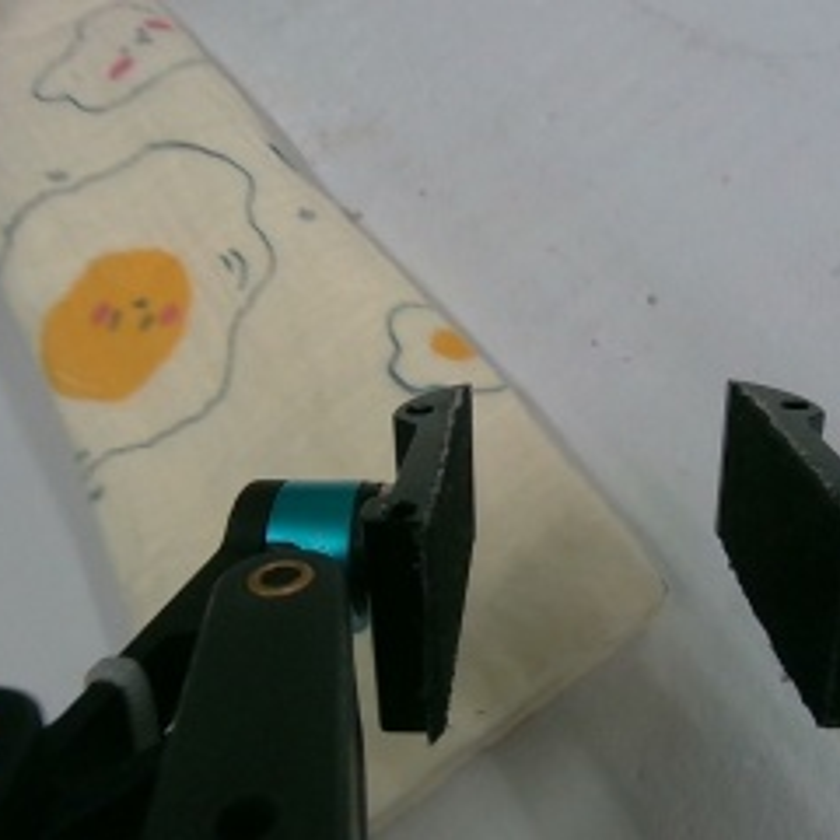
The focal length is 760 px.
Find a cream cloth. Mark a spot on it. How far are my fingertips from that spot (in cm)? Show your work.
Where the fingertips would meet: pixel (580, 463), depth ≈ 11.2 cm
Cream cloth: pixel (236, 337), depth ≈ 17.0 cm
Forward = object depth − fingertip depth = 17.0 − 11.2 = 5.8 cm
Right of the fingertips ≈ -7.2 cm
Down from the fingertips ≈ -2.5 cm
Distance = √(forward² + right² + down²) = √(5.8² + (-7.2)² + (-2.5)²) = 9.6 cm
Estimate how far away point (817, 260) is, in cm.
15.0
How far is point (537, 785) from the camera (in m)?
0.12
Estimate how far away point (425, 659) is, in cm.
7.1
